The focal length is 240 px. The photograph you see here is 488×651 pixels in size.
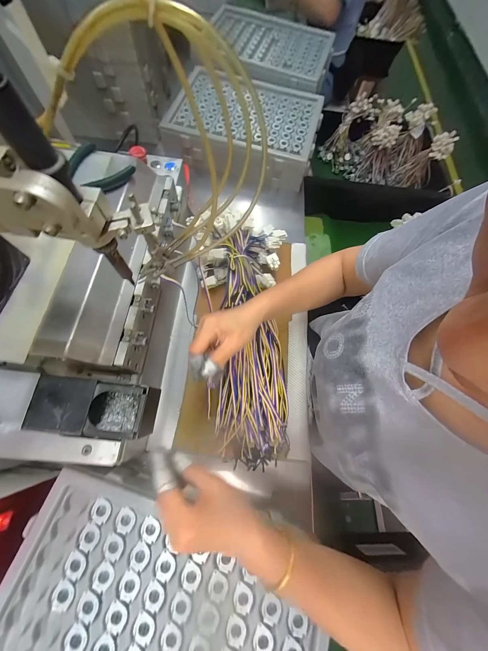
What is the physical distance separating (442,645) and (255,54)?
4.000 ft

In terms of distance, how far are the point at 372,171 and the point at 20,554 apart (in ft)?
4.873

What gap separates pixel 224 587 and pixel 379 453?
0.906 feet

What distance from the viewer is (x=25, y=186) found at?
11.8 cm

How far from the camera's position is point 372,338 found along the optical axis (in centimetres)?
24.4

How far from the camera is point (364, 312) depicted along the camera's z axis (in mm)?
261

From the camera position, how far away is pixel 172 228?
0.350m

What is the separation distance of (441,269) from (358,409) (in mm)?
151

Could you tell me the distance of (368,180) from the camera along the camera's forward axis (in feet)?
3.518

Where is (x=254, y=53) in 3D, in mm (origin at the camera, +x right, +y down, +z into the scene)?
(33, -843, 733)

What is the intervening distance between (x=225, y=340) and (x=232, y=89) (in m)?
0.758

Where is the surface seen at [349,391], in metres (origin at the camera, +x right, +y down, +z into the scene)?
(0.113, 0.071, 0.253)

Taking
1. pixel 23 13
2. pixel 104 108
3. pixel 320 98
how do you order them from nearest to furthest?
pixel 23 13 < pixel 104 108 < pixel 320 98

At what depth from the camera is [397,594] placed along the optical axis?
0.824 feet

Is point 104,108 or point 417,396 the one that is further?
point 104,108

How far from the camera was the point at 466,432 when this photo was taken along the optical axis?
0.584 ft

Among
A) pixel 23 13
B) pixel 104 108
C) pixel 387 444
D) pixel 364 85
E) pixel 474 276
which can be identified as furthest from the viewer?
pixel 364 85

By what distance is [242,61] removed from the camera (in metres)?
0.716

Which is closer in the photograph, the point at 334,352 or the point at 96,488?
the point at 334,352

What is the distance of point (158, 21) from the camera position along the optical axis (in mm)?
124

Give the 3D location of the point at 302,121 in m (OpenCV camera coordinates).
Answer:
(0.169, -0.587, 0.682)

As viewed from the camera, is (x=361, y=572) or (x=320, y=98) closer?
(x=361, y=572)

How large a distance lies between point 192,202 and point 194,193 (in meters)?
0.025
